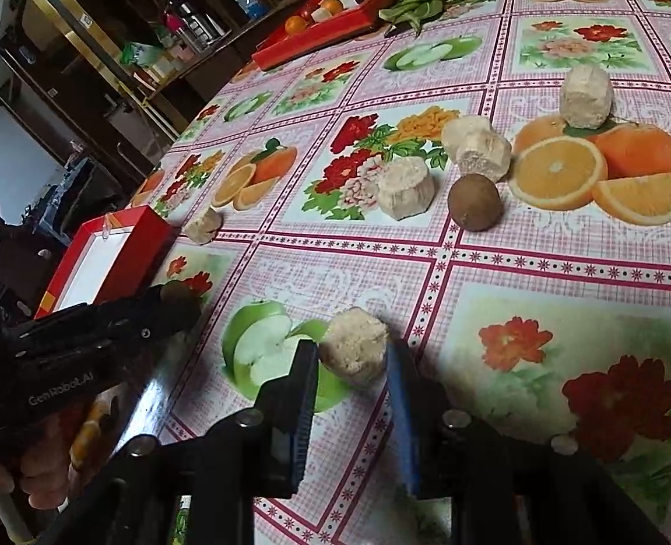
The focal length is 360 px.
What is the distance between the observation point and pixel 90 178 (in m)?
2.995

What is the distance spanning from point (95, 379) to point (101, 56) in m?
2.385

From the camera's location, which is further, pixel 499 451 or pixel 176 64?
pixel 176 64

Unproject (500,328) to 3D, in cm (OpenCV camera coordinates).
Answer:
(5.6, 1.9, 11.2)

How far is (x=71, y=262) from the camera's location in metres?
0.399

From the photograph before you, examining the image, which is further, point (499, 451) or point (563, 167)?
point (563, 167)

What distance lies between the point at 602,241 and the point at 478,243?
50 millimetres

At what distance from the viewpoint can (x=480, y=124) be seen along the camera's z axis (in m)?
0.149

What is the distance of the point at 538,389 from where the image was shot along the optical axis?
0.094 m

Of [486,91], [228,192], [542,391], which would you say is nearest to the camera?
[542,391]

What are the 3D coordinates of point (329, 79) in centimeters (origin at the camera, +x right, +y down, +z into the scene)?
(-0.7, -18.3, 30.6)

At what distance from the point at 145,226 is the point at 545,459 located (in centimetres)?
29.3

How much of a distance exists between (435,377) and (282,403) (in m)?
0.055

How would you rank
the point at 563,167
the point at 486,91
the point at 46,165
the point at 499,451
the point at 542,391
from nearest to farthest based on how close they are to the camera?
1. the point at 499,451
2. the point at 542,391
3. the point at 563,167
4. the point at 486,91
5. the point at 46,165

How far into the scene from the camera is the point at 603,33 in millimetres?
152

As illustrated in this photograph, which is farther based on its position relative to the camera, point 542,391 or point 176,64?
point 176,64

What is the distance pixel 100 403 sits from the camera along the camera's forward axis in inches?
8.54

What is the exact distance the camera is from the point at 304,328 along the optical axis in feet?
0.520

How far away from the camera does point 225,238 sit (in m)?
0.240

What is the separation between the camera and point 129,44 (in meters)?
1.424

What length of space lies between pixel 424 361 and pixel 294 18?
1.741 ft

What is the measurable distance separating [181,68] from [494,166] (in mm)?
1942

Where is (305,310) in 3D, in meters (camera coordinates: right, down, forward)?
(-0.014, 0.017, 0.164)
